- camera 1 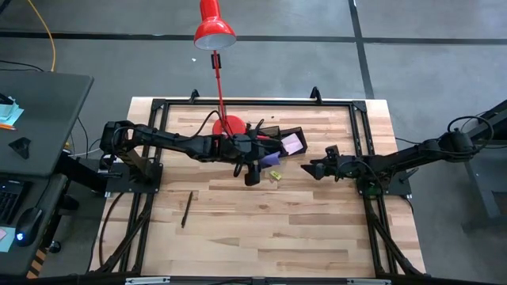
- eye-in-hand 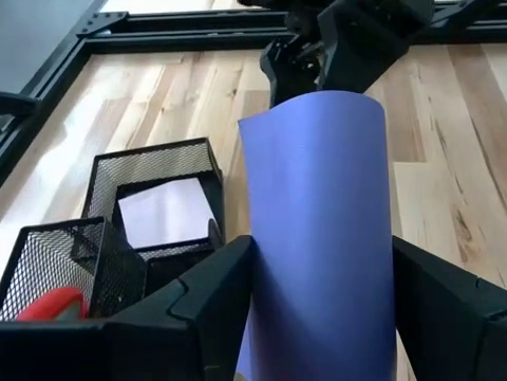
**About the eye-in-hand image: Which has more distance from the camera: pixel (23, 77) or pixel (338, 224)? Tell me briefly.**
Of pixel (338, 224) and pixel (23, 77), the one with the larger depth is pixel (23, 77).

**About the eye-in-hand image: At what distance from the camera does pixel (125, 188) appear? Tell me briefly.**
Seen from the camera, pixel (125, 188) lies at a depth of 35.1 cm.

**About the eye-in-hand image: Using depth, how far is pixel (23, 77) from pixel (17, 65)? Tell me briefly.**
Pixel (23, 77) and pixel (17, 65) sit about 15.9 cm from each other.

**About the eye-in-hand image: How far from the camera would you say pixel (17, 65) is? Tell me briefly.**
The distance from the camera to pixel (17, 65) is 220.4 cm.

